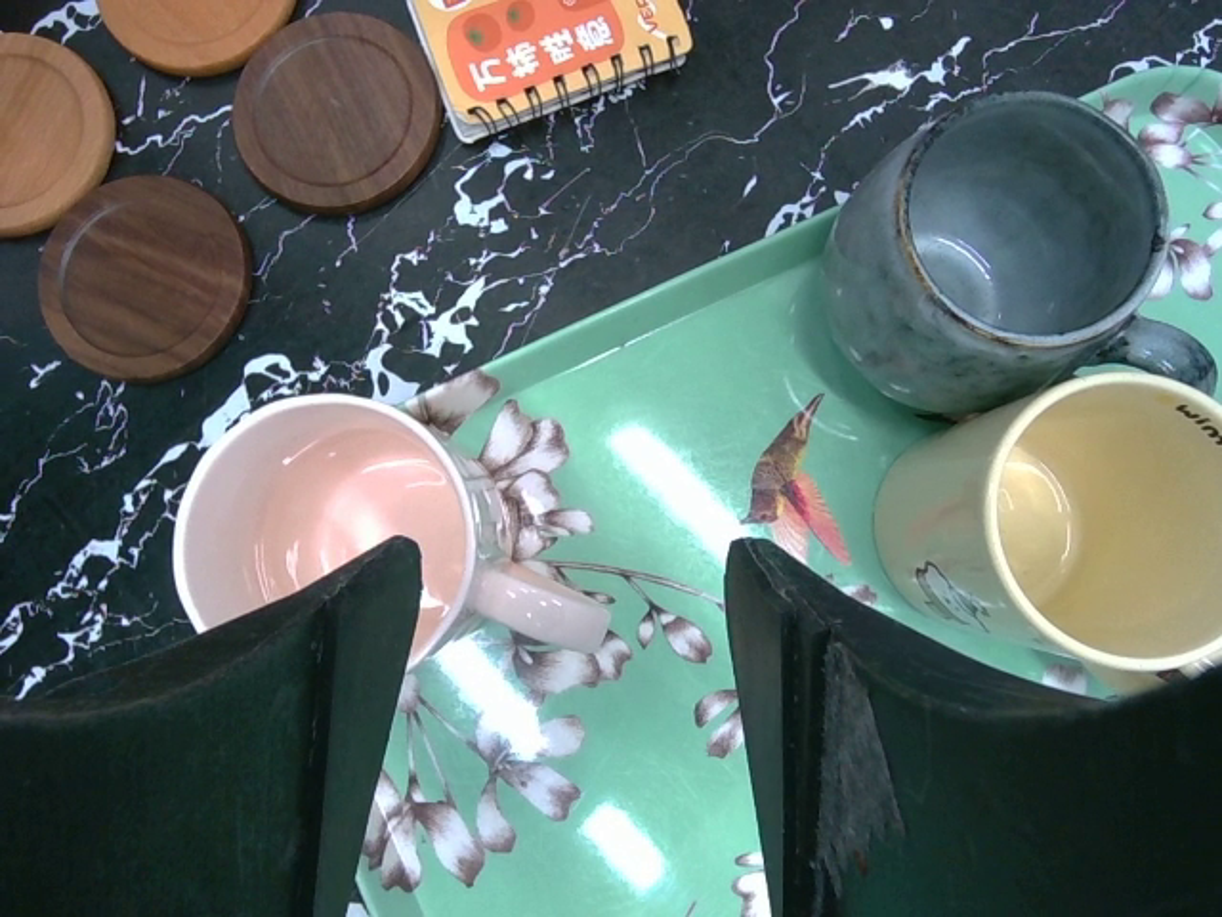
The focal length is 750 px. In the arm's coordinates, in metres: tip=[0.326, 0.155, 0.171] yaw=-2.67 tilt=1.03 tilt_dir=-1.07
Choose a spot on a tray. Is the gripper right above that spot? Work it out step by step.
Tray: at (558, 782)
Where the gripper would land: (600, 562)
Gap right in the picture ≈ -0.017 m
Gap up in the picture ≈ -0.084 m
Picture right, in the arm's axes = (cos(yaw), sin(yaw)) = (cos(-2.67), sin(-2.67)) = (-0.891, -0.454)
Picture up, in the arm's axes = (-sin(yaw), cos(yaw)) = (0.454, -0.891)
Move = gap right * picture right + gap up * picture up = -0.017 * (-0.891, -0.454) + (-0.084) * (0.454, -0.891) = (-0.023, 0.083) m
Goal = tip + move = (0.326, 0.155) + (-0.023, 0.083) = (0.303, 0.238) m
Distance to move = sqrt((-0.023)^2 + 0.083^2) = 0.086 m
Lined up (within 0.02 m)? 0.086 >= 0.02, so no
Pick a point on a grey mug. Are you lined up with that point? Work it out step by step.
Grey mug: at (995, 256)
Where the gripper would land: (600, 562)
Gap right in the picture ≈ 0.154 m
Gap up in the picture ≈ 0.117 m
Picture right, in the arm's axes = (cos(yaw), sin(yaw)) = (cos(-2.67), sin(-2.67)) = (-0.891, -0.454)
Picture up, in the arm's axes = (-sin(yaw), cos(yaw)) = (0.454, -0.891)
Move = gap right * picture right + gap up * picture up = 0.154 * (-0.891, -0.454) + 0.117 * (0.454, -0.891) = (-0.084, -0.174) m
Goal = tip + move = (0.326, 0.155) + (-0.084, -0.174) = (0.242, -0.019) m
Distance to move = sqrt((-0.084)^2 + (-0.174)^2) = 0.193 m
Lined up (within 0.02 m)? 0.193 >= 0.02, so no
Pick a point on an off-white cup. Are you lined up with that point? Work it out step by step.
Off-white cup: at (1089, 562)
Where the gripper would land: (600, 562)
Gap right in the picture ≈ 0.182 m
Gap up in the picture ≈ -0.001 m
Picture right, in the arm's axes = (cos(yaw), sin(yaw)) = (cos(-2.67), sin(-2.67)) = (-0.891, -0.454)
Picture up, in the arm's axes = (-sin(yaw), cos(yaw)) = (0.454, -0.891)
Move = gap right * picture right + gap up * picture up = 0.182 * (-0.891, -0.454) + (-0.001) * (0.454, -0.891) = (-0.163, -0.082) m
Goal = tip + move = (0.326, 0.155) + (-0.163, -0.082) = (0.163, 0.073) m
Distance to move = sqrt((-0.163)^2 + (-0.082)^2) = 0.182 m
Lined up (within 0.02 m)? 0.182 >= 0.02, so no
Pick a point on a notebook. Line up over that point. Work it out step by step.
Notebook: at (516, 62)
Where the gripper would land: (600, 562)
Gap right in the picture ≈ -0.035 m
Gap up in the picture ≈ 0.206 m
Picture right, in the arm's axes = (cos(yaw), sin(yaw)) = (cos(-2.67), sin(-2.67)) = (-0.891, -0.454)
Picture up, in the arm's axes = (-sin(yaw), cos(yaw)) = (0.454, -0.891)
Move = gap right * picture right + gap up * picture up = -0.035 * (-0.891, -0.454) + 0.206 * (0.454, -0.891) = (0.125, -0.168) m
Goal = tip + move = (0.326, 0.155) + (0.125, -0.168) = (0.451, -0.013) m
Distance to move = sqrt(0.125^2 + (-0.168)^2) = 0.209 m
Lined up already (within 0.02 m)? 0.209 >= 0.02, so no
